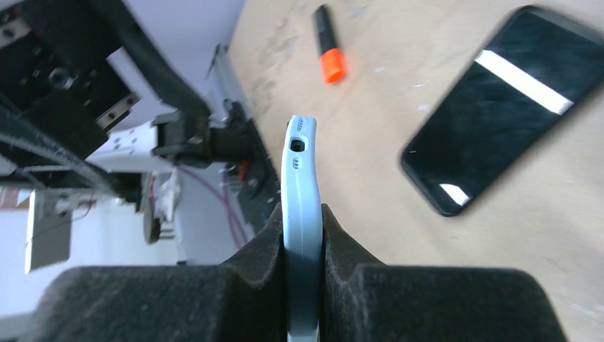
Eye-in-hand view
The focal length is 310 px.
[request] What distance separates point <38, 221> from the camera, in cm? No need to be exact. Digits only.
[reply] 107
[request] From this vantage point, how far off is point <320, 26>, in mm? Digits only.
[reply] 384
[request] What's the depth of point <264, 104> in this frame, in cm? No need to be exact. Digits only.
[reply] 53
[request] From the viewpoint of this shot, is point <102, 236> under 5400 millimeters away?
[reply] Yes
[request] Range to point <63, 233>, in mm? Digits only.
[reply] 1181
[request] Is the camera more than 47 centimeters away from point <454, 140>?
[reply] No
